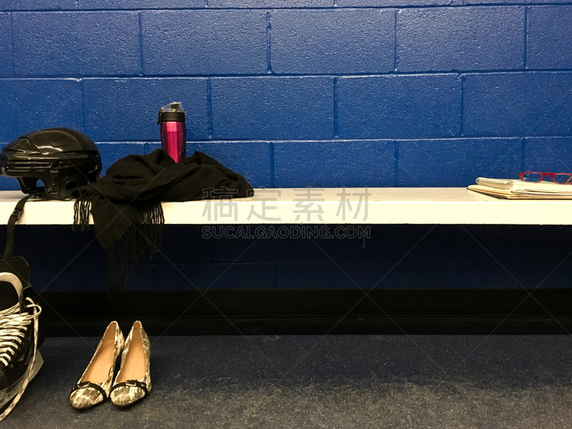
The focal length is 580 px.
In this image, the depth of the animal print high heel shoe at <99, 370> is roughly 1.54m.
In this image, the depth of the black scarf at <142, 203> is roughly 1.41m.
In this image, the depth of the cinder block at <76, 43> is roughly 1.82m.
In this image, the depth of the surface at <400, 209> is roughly 1.38m.
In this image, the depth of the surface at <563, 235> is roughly 1.89m.
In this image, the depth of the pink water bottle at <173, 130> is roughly 1.68m.
